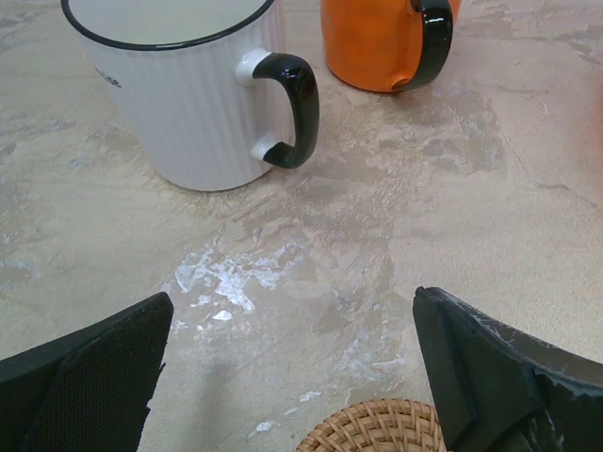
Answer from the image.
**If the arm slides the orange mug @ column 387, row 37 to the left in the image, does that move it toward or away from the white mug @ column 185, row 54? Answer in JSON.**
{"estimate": "toward"}

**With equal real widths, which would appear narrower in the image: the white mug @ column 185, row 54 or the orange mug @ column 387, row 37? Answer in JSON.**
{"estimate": "the orange mug"}

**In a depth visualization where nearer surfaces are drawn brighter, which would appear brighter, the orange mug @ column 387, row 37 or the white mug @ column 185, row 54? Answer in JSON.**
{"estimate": "the white mug"}

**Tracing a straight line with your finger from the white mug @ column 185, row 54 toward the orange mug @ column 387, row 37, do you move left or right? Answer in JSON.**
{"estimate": "right"}

